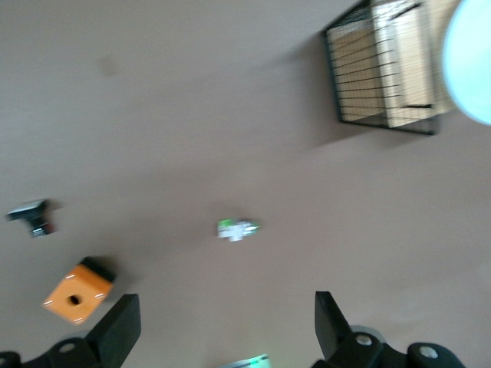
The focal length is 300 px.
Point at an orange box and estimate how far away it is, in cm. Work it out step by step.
Pixel: (86, 287)
Edge pixels: (64, 278), (97, 306)
Span in the image = √((97 - 64)² + (306 - 278)²) = 43 px
Real span ≈ 7.3 cm
Distance = focal length · real span / span in the image = 300 · 7.3 / 43 = 50.9 cm
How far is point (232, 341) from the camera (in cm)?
64.6
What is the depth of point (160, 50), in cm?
47.1
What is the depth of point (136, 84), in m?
0.482
